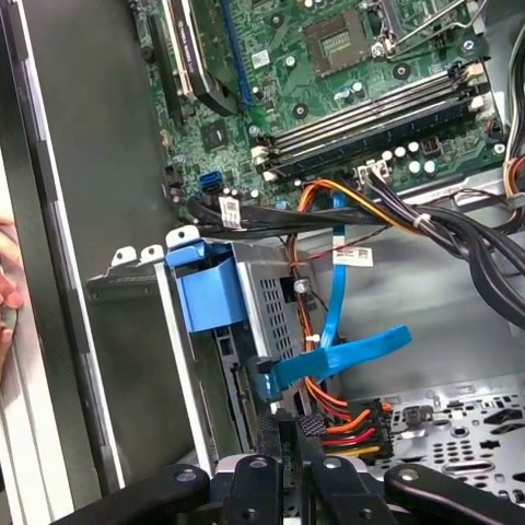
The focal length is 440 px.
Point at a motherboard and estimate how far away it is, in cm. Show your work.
Pixel: (276, 93)
Edge pixels: (157, 110), (486, 76)
Span in pixels = √((486 - 157)² + (110 - 76)²) = 331 px
True span ≈ 25.3 cm
Depth = focal length × true span / span in pixels = 440 × 25.3 / 331 = 33.6 cm
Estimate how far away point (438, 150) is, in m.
0.29
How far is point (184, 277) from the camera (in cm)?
20.1
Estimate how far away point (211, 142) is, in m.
0.35
